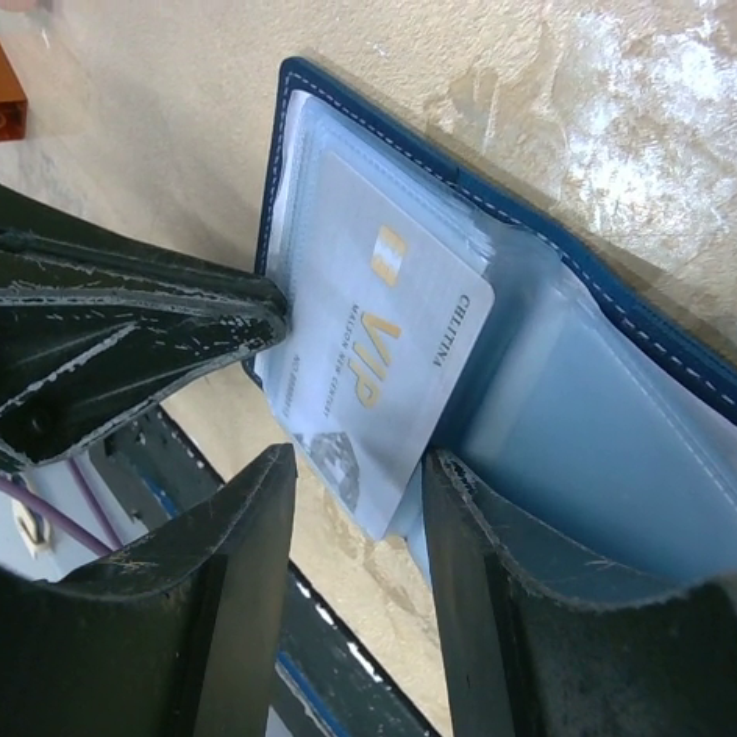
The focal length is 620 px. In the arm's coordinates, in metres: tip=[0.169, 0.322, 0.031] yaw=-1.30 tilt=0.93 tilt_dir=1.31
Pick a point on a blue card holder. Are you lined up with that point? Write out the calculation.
Blue card holder: at (558, 469)
Spot straight below the gripper: (378, 446)
Offset right in the image ~ 0.047 m
Offset up in the image ~ 0.015 m (as if seen from straight overhead; perspective puts the point's pixel below the landing spot)
Image right, in the arm's axes = (cos(yaw), sin(yaw)) = (cos(-1.30), sin(-1.30)) = (0.267, -0.964)
Image up, in the arm's axes = (-sin(yaw), cos(yaw)) = (0.964, 0.267)
Move = offset right * image right + offset up * image up = 0.047 * (0.267, -0.964) + 0.015 * (0.964, 0.267) = (0.027, -0.041) m
Goal = tip + move = (0.169, 0.322) + (0.027, -0.041) = (0.196, 0.281) m
Length of the move = sqrt(0.027**2 + (-0.041)**2) = 0.049 m
Lined up (within 0.02 m)? 0.049 >= 0.02, so no
